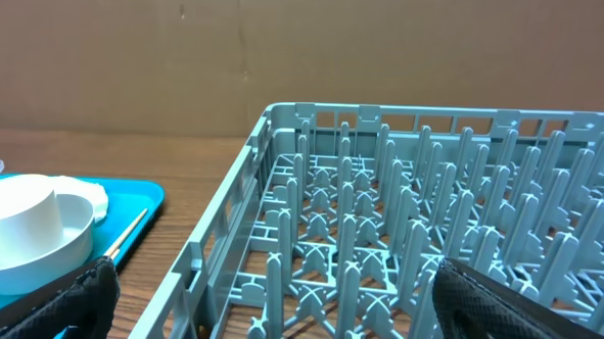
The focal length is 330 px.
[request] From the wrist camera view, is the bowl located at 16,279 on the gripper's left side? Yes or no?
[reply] Yes
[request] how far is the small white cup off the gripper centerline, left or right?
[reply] 9.1 inches left or so.
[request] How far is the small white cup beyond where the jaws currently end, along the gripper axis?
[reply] Approximately 6.3 inches.
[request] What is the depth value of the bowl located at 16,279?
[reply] It's about 11.3 inches away.
